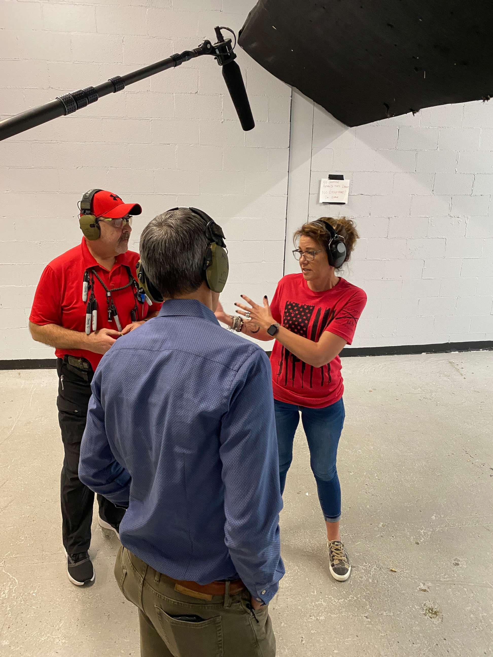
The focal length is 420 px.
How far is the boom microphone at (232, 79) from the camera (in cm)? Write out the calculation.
Edges: (220, 26), (244, 130)
Actual span across the line of sight ≈ 35.4 cm
Span in the image = √((244 - 220)² + (130 - 26)²) = 107 px
Distance from the camera = focal length × actual span / span in the image = 420 × 35.4 / 107 = 139.0 cm
